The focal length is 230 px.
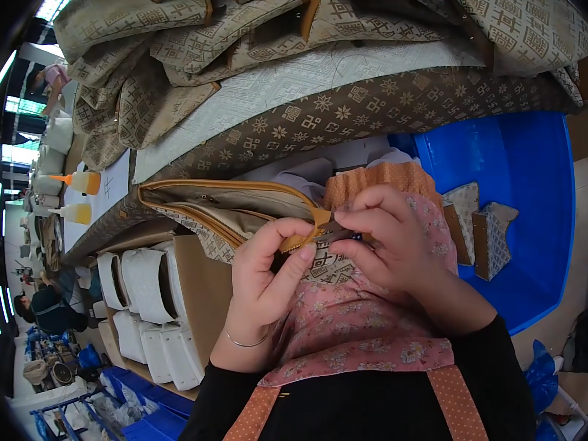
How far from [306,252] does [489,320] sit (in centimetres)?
29.2

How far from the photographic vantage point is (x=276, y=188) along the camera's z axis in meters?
0.224

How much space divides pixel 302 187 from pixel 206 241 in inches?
8.70

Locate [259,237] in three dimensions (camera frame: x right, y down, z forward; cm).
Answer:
(-2.8, 1.4, 18.6)

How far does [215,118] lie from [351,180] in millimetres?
284

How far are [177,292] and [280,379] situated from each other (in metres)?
0.542

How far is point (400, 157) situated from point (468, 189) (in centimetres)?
55.8

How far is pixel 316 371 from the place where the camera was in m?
0.203

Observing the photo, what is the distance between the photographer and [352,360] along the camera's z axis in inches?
8.04

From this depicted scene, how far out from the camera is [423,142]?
388 mm

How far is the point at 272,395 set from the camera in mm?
189

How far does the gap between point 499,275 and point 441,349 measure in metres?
0.858

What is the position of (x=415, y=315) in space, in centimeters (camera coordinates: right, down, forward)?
(19.2, 15.1, 30.0)

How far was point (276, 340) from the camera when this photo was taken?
37.0 centimetres

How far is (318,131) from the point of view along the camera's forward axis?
0.309 meters

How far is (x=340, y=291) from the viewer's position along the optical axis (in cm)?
37.5

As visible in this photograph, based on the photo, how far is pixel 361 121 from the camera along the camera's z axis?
294mm

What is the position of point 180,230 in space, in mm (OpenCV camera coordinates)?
(-328, 27, 591)
